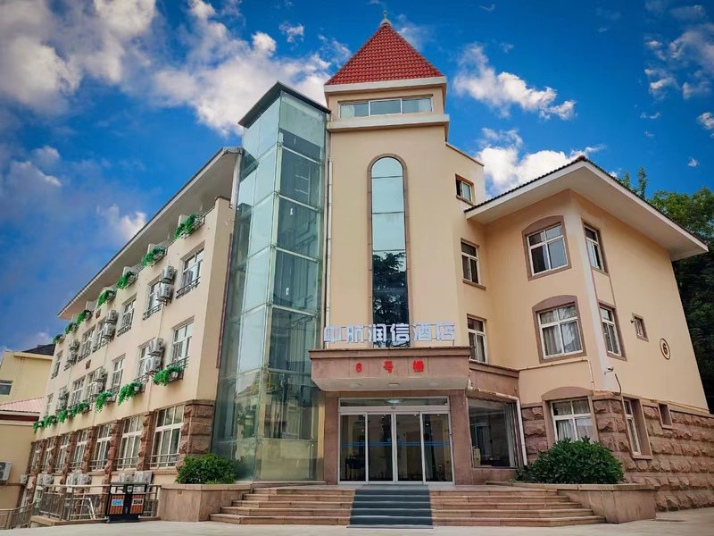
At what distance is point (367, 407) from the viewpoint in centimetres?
1364

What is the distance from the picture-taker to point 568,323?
45.8 ft

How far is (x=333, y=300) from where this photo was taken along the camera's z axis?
14.7m

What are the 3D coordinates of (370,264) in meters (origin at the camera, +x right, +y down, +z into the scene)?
(0.41, -0.09, 15.01)

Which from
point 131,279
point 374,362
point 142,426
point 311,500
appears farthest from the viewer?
point 131,279

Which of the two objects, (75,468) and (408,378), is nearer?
(408,378)

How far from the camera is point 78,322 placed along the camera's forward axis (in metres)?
26.7

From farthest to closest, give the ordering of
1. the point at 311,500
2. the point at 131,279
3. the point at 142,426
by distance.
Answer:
1. the point at 131,279
2. the point at 142,426
3. the point at 311,500

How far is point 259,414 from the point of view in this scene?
1234 centimetres

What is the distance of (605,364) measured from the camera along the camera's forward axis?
12.9m

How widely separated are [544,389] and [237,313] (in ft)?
28.6

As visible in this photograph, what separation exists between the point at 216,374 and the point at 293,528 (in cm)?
585

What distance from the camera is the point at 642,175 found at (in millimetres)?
23734

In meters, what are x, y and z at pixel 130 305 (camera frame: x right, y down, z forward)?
(-9.23, 1.55, 20.89)

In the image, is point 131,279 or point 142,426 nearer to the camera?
point 142,426

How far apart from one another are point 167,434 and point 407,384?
709 centimetres

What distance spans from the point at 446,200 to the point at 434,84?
14.2ft

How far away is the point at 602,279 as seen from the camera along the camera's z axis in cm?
1442

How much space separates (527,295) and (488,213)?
287cm

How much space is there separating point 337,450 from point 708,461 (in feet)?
37.3

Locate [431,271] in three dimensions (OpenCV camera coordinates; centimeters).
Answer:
(216, 9, 1483)

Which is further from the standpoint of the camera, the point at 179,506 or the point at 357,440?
the point at 357,440

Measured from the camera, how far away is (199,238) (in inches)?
637
